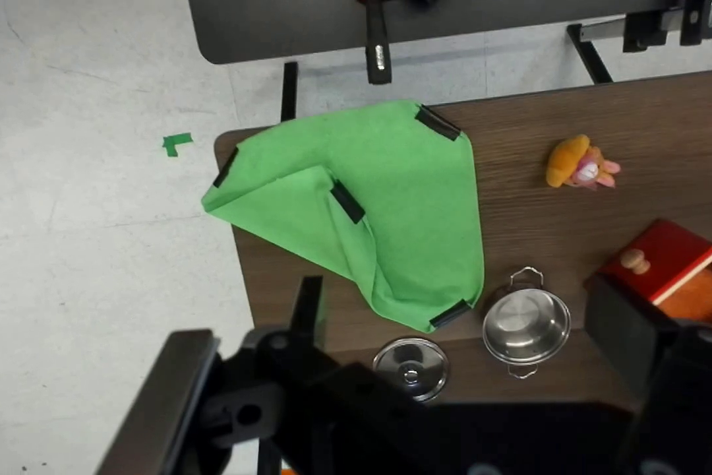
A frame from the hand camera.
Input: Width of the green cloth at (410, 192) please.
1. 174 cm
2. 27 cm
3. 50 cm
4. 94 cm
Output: 2. 27 cm
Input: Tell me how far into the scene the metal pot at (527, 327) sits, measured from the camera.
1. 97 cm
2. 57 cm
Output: 2. 57 cm
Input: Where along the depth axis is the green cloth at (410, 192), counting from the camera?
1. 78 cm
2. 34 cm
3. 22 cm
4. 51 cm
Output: 4. 51 cm
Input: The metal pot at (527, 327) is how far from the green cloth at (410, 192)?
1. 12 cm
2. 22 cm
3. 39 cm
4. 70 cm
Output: 2. 22 cm
